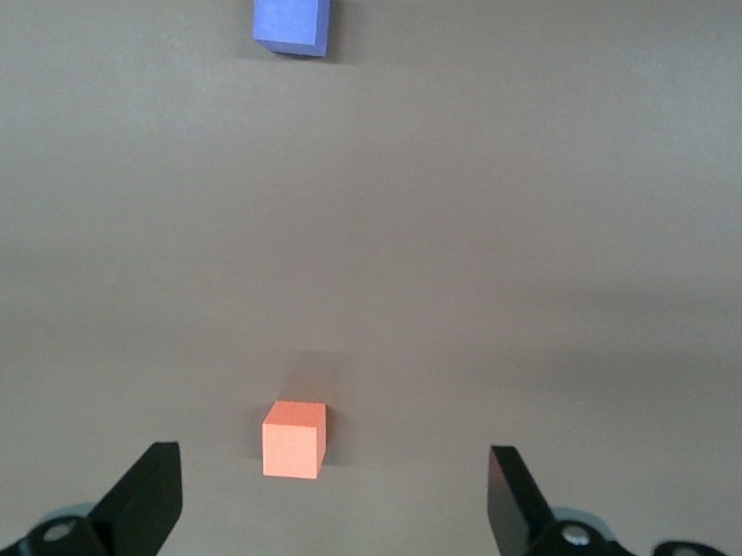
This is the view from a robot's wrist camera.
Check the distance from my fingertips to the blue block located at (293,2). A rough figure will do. 17 in
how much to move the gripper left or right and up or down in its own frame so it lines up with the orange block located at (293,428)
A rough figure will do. left by 3 in; down by 7 in
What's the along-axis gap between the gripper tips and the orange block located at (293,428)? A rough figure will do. 16 in
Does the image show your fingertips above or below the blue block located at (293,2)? below
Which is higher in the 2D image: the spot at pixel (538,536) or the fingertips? the fingertips
